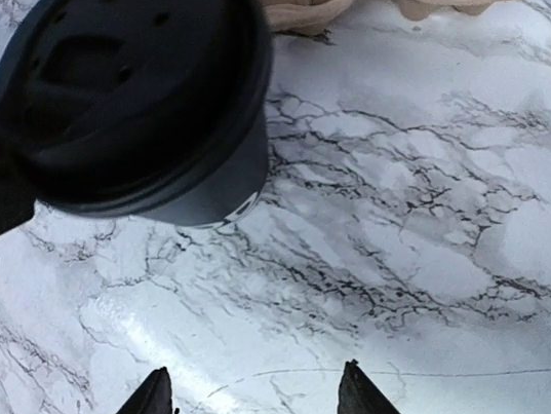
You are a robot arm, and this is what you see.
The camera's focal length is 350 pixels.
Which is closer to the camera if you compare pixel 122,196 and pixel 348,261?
pixel 122,196
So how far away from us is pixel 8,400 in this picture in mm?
191
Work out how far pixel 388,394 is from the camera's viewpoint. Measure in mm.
157
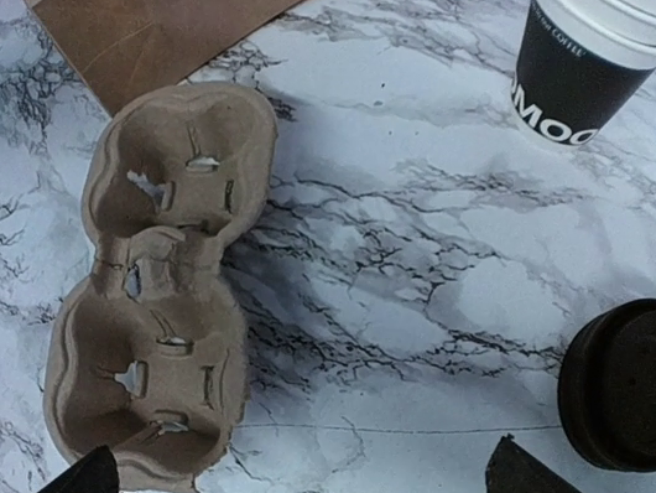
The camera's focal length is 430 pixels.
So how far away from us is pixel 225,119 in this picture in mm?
230
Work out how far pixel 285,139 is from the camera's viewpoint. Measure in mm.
261
